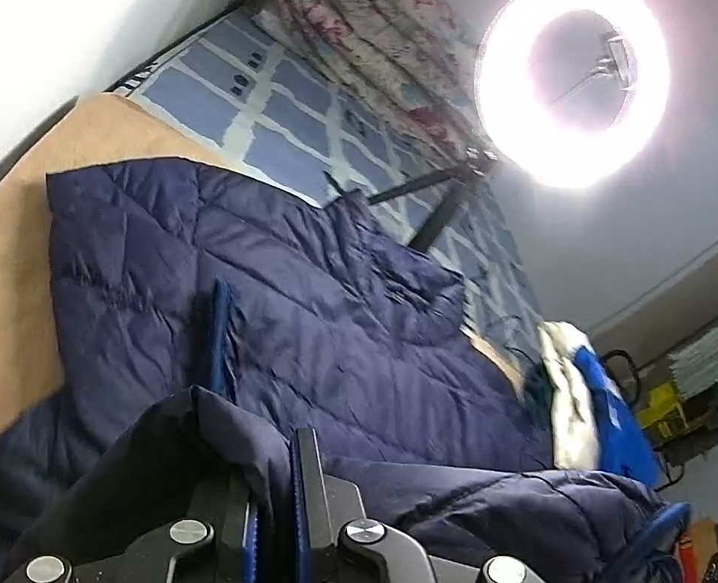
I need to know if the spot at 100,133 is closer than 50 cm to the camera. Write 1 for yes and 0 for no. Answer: 1
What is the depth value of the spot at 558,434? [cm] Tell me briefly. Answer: About 56.4 cm from the camera.
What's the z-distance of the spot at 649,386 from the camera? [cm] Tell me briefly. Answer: Somewhere near 215.4 cm.
